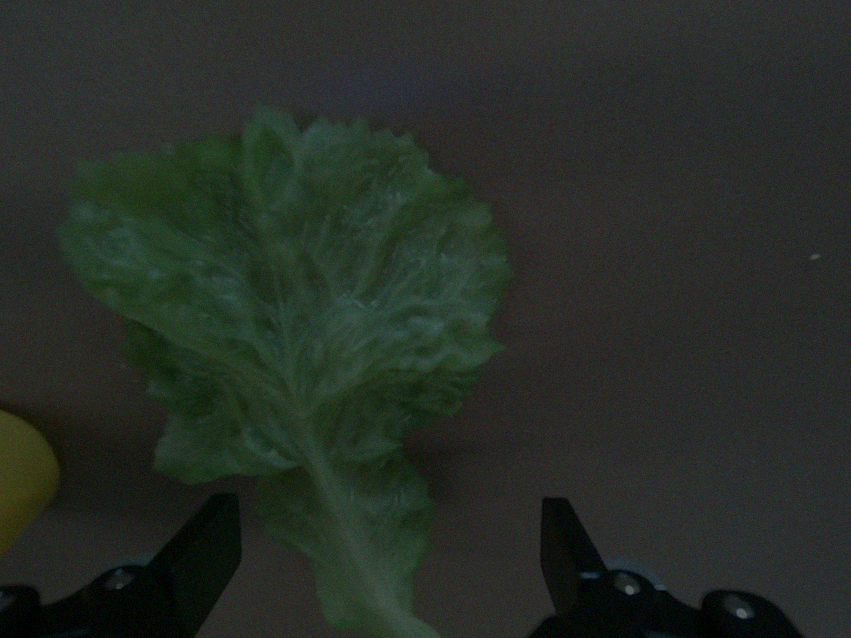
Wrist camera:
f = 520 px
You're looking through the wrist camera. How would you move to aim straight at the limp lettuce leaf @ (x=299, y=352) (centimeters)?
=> 2.4 to the left / 5.4 up
